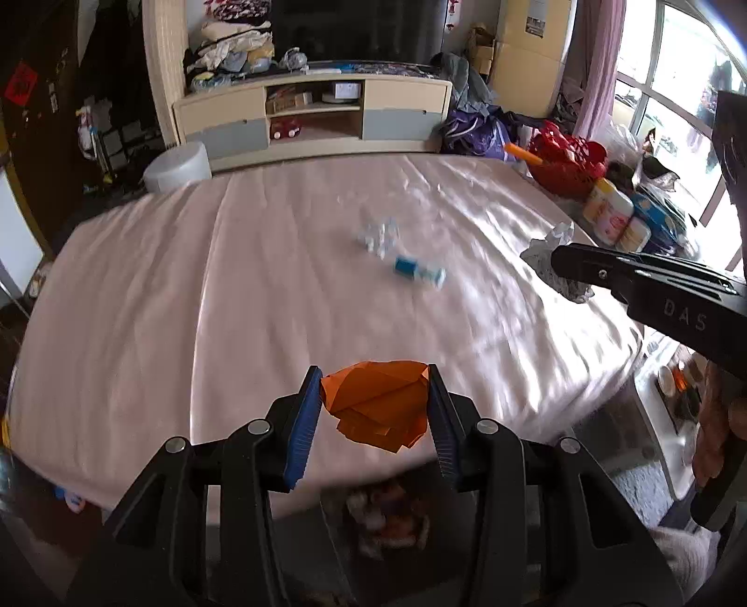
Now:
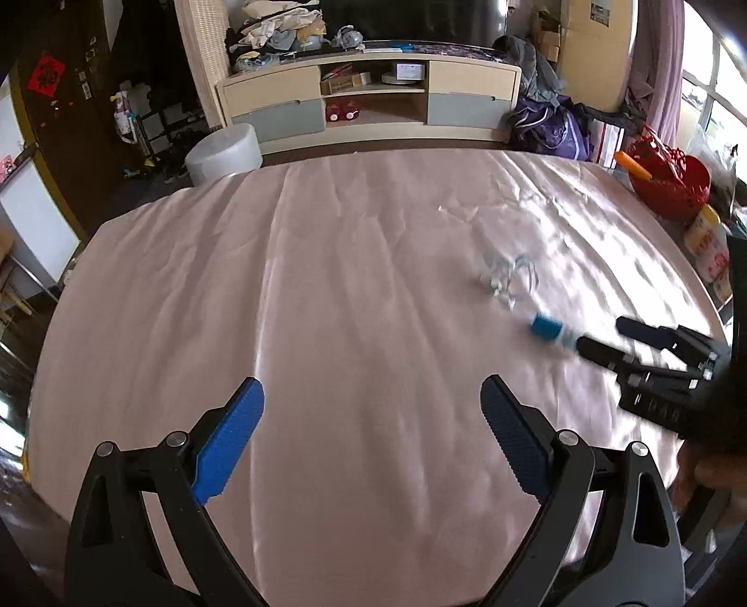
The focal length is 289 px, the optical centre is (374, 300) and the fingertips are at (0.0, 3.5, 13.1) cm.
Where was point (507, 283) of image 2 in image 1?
[379, 241]
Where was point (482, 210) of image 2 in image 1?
[371, 197]
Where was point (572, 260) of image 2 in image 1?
[443, 226]
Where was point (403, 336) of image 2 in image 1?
[299, 276]
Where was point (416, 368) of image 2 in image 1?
[307, 293]
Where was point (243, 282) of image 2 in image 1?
[195, 255]
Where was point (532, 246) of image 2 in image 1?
[408, 218]
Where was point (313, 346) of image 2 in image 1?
[240, 288]
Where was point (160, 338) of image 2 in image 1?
[133, 300]
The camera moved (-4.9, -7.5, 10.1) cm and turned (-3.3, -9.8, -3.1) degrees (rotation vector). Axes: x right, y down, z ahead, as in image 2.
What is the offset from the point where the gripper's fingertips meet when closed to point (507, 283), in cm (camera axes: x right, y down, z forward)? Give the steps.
Same point in image 1: (379, 241)
Lens distortion: too large to triangulate
Depth by eye ≈ 24.5 cm
Right of the camera ≈ 12.2 cm
Down from the camera ≈ -1.6 cm
From the fingertips = (right, down, depth) - fingertips = (12.2, -1.6, 24.5) - (0.0, 3.5, 13.1) = (12.2, -5.1, 11.4) cm
Between the fingers? no
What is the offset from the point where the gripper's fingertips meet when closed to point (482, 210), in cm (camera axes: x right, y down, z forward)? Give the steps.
Same point in image 1: (371, 197)
Lens distortion: too large to triangulate
Depth by eye ≈ 30.7 cm
Right of the camera ≈ 12.6 cm
Down from the camera ≈ -10.4 cm
From the fingertips = (right, down, depth) - fingertips = (12.6, -10.4, 30.7) - (0.0, 3.5, 13.1) = (12.6, -13.9, 17.6) cm
Between the fingers? no
